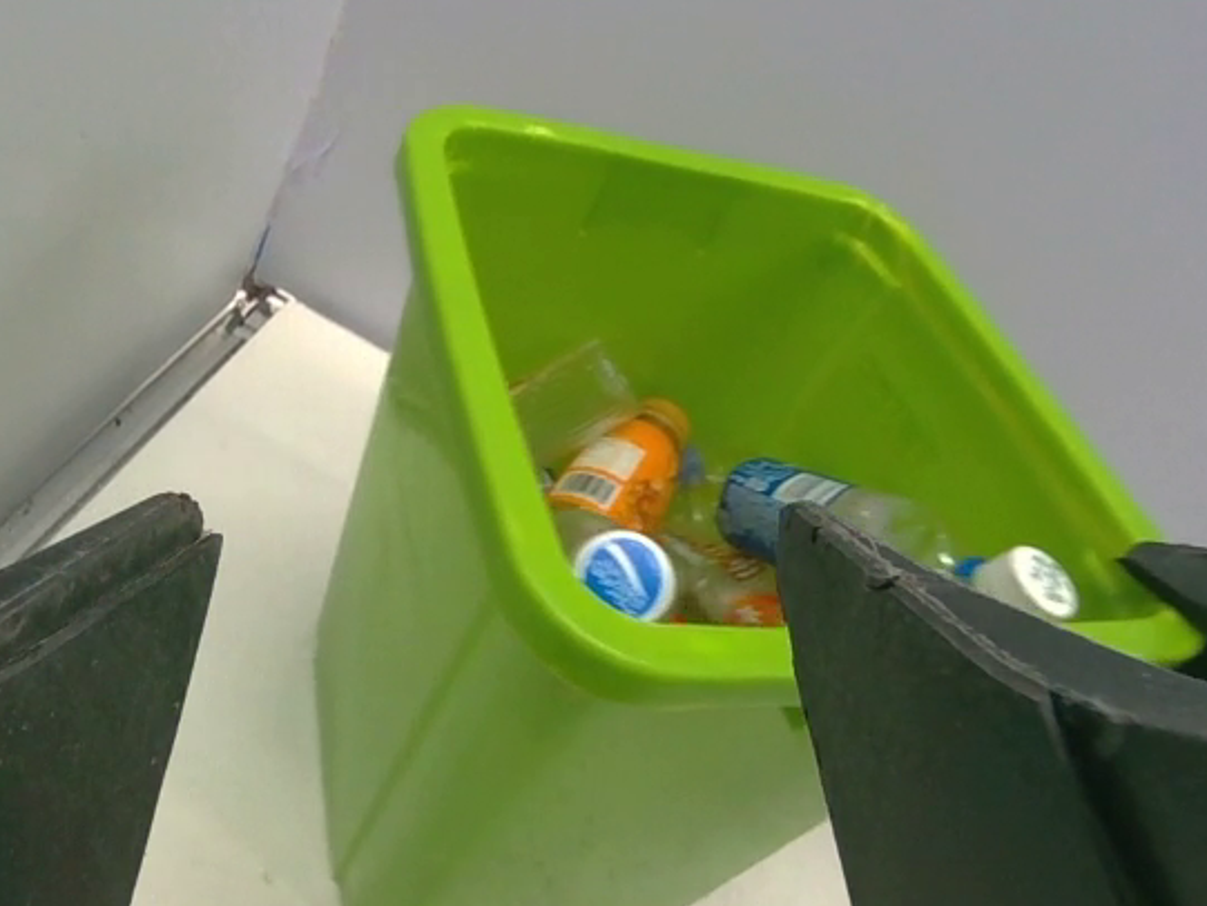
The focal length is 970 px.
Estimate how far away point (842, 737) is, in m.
0.118
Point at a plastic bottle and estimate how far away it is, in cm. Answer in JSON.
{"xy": [897, 518], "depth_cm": 43.9}
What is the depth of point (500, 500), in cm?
27.5
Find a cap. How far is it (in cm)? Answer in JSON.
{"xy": [1022, 574], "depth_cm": 35.0}
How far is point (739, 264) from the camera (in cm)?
50.4
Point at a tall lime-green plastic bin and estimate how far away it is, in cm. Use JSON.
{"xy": [732, 255], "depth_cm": 49.8}
